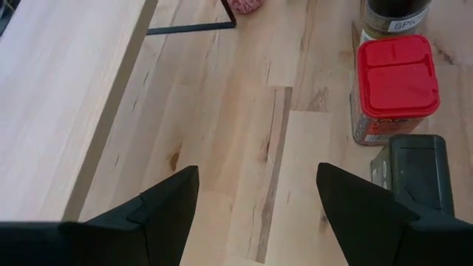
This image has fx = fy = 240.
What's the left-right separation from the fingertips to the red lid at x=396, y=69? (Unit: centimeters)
My estimate is 10.5 cm right.
